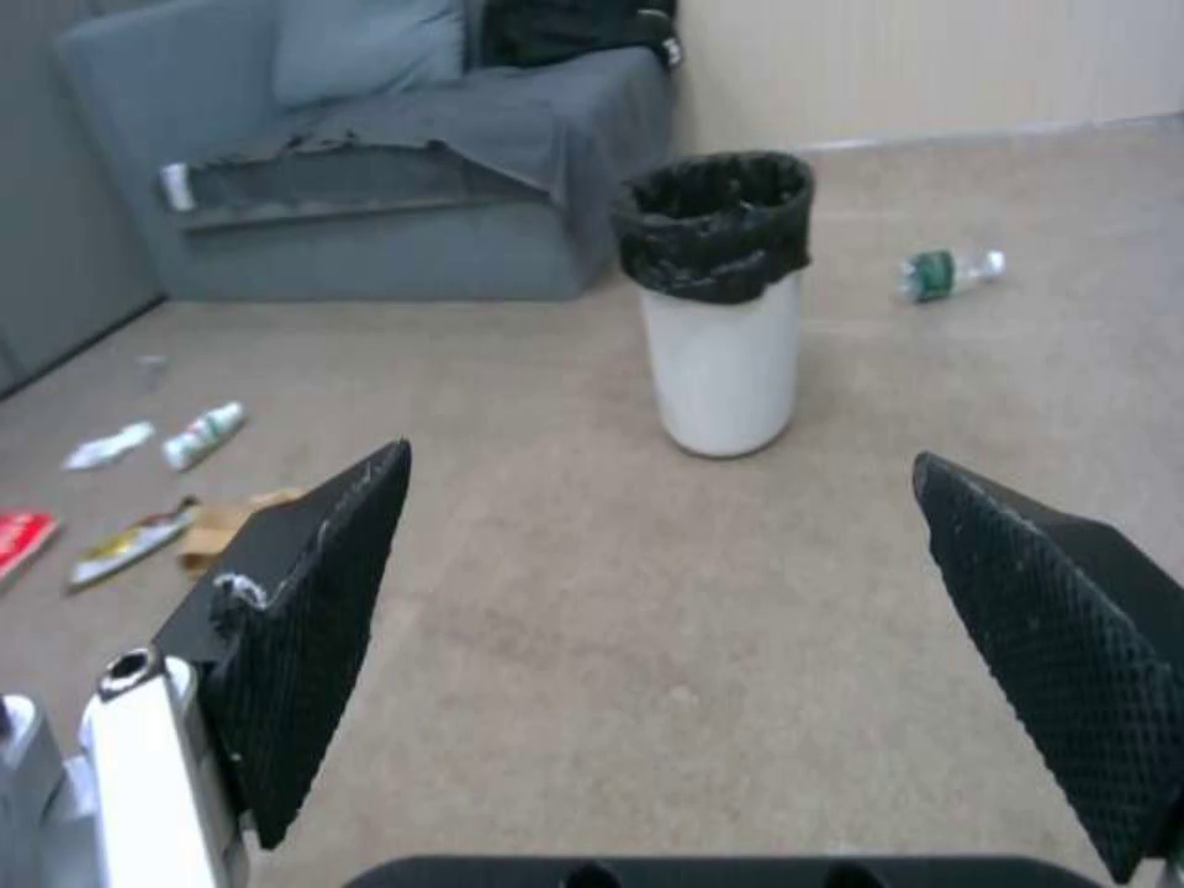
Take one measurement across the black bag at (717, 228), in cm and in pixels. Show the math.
Real size ≈ 23.7 cm
Edges: (614, 228), (808, 228)
Size in pixels = 808 - 614 = 194 px
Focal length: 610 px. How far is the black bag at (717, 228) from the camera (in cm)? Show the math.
Distance from the camera = focal length × real size / size in pixels = 610 × 23.7 / 194 = 74.5 cm
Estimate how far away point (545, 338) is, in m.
1.194
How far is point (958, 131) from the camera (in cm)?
155.3
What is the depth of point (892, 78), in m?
1.559
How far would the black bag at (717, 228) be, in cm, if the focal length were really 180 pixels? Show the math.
Distance from the camera = focal length × real size / size in pixels = 180 × 23.7 / 194 = 22.0 cm
